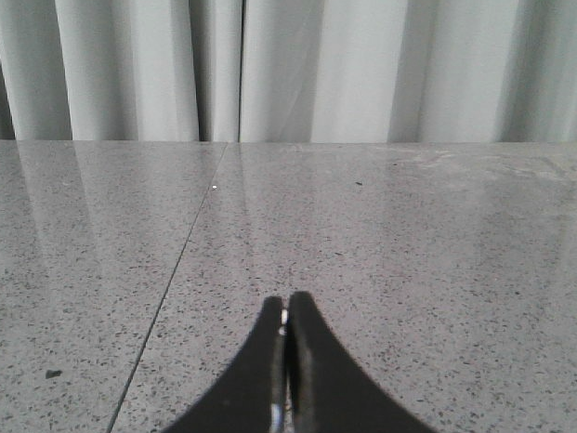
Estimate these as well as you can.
- The surface at 81,270 closer than 10 inches to the lens?
A. No
B. Yes
- A
- Quick check: how far is the surface at 66,288 from the surface at 519,202?
A. 4 inches
B. 2 inches
C. 8 inches
D. 17 inches
- D
- ok so the surface at 117,347 and the surface at 439,118, which one is further away from the camera in this shot
A. the surface at 439,118
B. the surface at 117,347
- A
- Depth estimate for the surface at 42,88, please.
A. 27 inches
B. 58 inches
- A
